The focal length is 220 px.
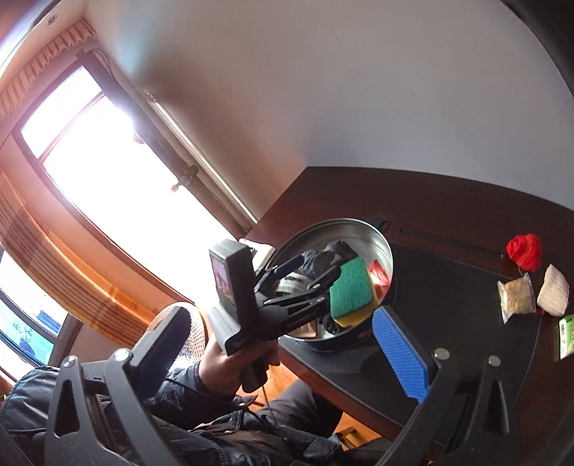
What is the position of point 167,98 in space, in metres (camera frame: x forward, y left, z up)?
(0.869, 0.602, 0.743)

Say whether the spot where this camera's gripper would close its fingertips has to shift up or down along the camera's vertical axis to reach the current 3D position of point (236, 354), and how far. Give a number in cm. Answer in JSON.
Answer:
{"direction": "down", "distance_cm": 9.8}

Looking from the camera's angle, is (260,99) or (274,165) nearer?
(260,99)

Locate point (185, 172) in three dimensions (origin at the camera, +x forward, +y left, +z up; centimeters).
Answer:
(105.8, 51.1, 35.9)

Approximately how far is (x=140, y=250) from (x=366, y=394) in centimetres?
155.7

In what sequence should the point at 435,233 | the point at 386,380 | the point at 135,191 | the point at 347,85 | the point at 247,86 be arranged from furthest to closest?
the point at 135,191
the point at 247,86
the point at 347,85
the point at 435,233
the point at 386,380

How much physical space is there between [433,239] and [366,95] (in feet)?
1.22

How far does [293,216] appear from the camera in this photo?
64.4cm

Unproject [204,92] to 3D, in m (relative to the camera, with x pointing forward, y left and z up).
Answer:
(0.712, 0.316, 0.602)

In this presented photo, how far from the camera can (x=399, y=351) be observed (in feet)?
0.26

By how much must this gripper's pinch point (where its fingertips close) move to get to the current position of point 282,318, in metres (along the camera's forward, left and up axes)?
(0.099, 0.000, -0.048)

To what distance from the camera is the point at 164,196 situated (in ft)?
3.72

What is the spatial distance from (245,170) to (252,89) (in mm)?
497

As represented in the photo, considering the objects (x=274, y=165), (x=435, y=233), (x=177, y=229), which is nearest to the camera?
(x=435, y=233)

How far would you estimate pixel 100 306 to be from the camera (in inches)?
48.69

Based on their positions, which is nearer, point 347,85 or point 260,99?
point 347,85

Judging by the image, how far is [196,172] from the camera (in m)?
1.08

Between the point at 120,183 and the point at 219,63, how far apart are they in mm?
909

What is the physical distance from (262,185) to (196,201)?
0.42 m

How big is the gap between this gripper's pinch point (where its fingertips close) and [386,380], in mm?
259

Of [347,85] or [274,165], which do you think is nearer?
[347,85]

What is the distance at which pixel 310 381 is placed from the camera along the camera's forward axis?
0.32 m

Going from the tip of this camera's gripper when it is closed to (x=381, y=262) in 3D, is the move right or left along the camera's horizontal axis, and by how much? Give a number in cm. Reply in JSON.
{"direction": "right", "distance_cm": 17.7}

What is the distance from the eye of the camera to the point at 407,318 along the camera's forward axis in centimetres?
29.6

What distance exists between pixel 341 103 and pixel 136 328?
79.76 inches

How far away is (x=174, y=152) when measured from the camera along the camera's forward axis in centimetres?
100.8

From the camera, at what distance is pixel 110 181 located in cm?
98.1
